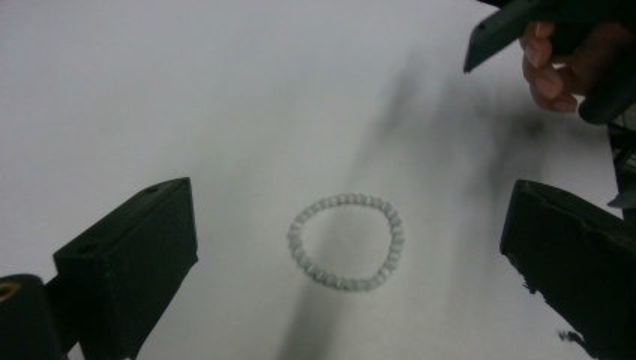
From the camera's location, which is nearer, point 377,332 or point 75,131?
point 377,332

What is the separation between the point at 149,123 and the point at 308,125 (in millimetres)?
109

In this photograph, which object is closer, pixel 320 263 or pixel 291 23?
pixel 320 263

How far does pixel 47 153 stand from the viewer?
199 mm

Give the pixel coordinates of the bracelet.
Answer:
(345, 242)

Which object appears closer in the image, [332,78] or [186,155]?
[186,155]

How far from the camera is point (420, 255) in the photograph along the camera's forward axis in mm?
195

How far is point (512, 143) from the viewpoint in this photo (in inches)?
9.94

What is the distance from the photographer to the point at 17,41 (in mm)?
244

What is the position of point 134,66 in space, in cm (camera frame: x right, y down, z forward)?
(-14.0, -8.6, 24.6)

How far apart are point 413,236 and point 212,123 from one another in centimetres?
15.4

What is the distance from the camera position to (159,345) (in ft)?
0.506

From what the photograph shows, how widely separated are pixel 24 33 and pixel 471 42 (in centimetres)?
31.9

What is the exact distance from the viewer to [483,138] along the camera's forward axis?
251 mm

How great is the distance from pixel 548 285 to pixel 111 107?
0.843 feet

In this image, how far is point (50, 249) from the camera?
0.170 m

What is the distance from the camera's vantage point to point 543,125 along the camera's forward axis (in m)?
0.268

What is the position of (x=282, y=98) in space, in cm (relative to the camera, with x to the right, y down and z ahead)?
(-2.7, -6.2, 24.7)
